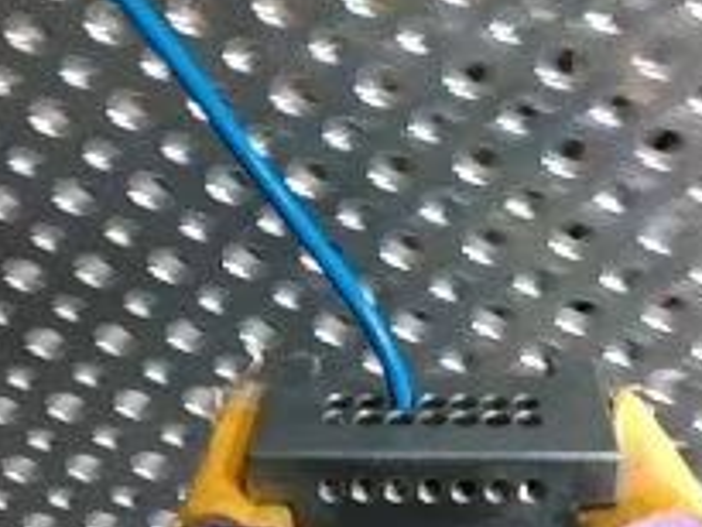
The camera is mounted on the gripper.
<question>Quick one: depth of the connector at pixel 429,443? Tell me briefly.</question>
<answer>125 millimeters or so.</answer>
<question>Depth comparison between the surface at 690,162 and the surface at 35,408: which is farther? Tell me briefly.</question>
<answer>It would be the surface at 35,408.</answer>
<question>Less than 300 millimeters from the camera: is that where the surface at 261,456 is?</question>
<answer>yes</answer>
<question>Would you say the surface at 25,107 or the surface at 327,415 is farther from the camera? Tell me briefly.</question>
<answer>The surface at 25,107.</answer>
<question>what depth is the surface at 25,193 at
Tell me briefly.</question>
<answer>I'd say 262 millimeters.</answer>
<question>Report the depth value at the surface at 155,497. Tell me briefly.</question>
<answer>Looks like 295 millimeters.</answer>
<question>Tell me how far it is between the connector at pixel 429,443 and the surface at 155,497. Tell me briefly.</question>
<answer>Around 187 millimeters.</answer>
